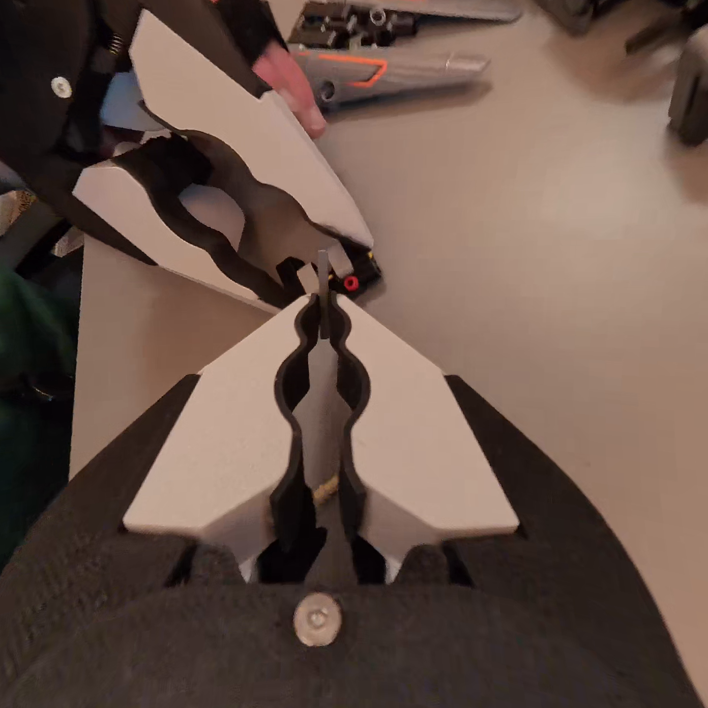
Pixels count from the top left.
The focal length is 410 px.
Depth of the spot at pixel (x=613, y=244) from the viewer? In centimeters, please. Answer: 13.7 centimeters
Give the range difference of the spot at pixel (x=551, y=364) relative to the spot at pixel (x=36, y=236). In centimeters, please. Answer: -33.8 centimeters
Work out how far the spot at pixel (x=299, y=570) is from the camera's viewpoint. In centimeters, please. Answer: 15.5 centimeters
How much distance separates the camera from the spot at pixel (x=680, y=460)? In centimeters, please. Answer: 11.8 centimeters
